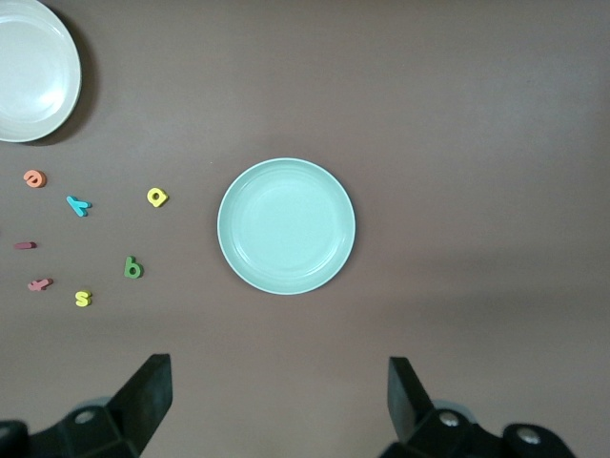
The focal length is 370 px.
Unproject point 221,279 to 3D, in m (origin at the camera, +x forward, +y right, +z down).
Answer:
(0.571, -0.133, 0.075)

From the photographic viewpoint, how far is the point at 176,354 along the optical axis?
1.940ft

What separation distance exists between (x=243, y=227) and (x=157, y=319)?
20.6 centimetres

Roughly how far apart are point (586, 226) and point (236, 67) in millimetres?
569

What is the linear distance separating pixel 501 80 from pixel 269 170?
14.02 inches

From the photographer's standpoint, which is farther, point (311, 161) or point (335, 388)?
point (335, 388)

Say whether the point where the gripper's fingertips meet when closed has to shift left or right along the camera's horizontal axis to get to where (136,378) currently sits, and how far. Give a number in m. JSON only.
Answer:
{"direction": "left", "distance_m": 0.049}

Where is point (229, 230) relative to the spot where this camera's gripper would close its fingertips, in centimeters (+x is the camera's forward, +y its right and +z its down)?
(37.9, -10.4, -6.0)

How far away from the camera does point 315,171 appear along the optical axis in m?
0.526

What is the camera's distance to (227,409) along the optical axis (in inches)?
23.74

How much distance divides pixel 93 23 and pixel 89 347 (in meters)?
0.494

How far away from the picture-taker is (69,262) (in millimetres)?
573

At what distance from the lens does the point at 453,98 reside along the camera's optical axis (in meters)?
0.527

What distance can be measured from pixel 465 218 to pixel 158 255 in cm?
47.0

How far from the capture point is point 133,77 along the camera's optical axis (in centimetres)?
53.1

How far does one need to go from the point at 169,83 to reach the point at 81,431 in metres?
0.527

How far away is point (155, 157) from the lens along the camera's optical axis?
54.7cm

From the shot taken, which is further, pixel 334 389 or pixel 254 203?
pixel 334 389

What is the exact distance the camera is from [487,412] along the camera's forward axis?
0.593 meters

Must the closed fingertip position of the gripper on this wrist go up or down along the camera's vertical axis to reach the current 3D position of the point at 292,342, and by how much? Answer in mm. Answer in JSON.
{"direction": "down", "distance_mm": 117}

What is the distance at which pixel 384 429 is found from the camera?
60.2 centimetres

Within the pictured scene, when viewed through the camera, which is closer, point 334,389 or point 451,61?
point 451,61

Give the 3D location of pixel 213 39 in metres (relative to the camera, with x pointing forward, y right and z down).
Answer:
(0.522, -0.133, -0.272)

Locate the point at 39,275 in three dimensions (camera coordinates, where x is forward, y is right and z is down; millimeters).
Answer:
(576, -423, 71)

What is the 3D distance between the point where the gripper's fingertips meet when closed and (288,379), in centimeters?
46.6
